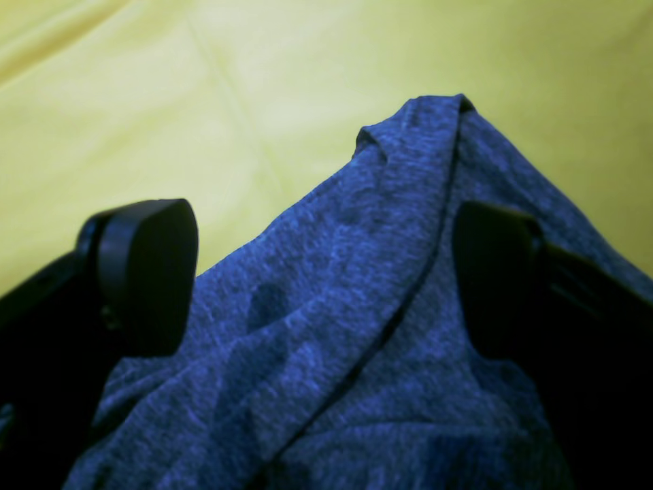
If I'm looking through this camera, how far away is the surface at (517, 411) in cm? 13.4 centimetres
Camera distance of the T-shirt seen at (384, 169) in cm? 15.0 centimetres
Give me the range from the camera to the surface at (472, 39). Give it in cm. 18.1 centimetres
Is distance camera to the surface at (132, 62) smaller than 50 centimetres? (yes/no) yes
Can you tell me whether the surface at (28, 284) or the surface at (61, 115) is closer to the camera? the surface at (28, 284)
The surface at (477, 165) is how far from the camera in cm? 15.3 centimetres
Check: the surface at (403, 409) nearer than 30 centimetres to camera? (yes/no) yes
